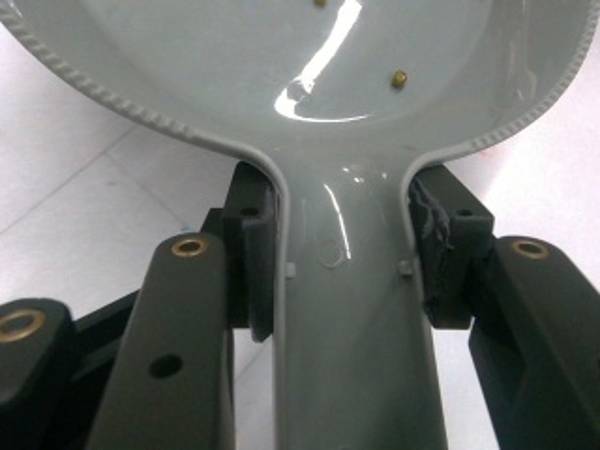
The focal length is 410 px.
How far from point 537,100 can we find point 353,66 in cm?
5.1

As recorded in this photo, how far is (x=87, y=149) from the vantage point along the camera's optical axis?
153 mm

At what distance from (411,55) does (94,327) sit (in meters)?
0.113

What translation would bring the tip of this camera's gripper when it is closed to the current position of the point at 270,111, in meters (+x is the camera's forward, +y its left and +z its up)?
(0.006, 0.015, 0.027)

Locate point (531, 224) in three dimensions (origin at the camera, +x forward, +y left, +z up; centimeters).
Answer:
(17.8, -10.3, 0.0)

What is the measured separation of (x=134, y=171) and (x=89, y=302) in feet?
0.163

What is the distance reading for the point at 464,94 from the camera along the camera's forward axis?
11.8 cm

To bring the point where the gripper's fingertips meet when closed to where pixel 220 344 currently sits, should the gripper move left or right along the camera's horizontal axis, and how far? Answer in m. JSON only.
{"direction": "left", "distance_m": 0.018}

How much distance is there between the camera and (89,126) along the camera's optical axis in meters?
0.156

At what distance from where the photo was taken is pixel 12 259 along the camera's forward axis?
13.6cm

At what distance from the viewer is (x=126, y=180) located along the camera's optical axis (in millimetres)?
152

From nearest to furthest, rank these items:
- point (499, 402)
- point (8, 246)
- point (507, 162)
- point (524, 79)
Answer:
point (499, 402), point (524, 79), point (8, 246), point (507, 162)

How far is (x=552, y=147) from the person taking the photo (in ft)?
0.637

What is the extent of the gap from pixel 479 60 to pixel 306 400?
0.361ft

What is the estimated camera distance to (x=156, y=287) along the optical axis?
65mm

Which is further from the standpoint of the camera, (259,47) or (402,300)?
(259,47)

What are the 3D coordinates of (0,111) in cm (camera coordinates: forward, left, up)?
(15.1, 11.0, 4.2)

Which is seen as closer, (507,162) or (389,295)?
(389,295)

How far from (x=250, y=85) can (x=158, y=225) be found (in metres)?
0.064

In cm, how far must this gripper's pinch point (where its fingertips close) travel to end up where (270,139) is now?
2.3

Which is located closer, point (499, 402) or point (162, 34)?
point (499, 402)

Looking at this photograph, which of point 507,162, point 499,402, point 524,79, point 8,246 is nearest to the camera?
point 499,402

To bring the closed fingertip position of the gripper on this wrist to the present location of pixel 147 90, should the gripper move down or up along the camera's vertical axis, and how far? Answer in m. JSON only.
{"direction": "up", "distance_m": 0.028}

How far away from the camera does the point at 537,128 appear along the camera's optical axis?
196 millimetres

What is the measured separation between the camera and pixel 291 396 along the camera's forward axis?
0.254ft

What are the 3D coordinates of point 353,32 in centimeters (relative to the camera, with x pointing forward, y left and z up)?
(12.5, -1.7, 6.0)

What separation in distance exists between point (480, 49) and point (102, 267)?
14.4 cm
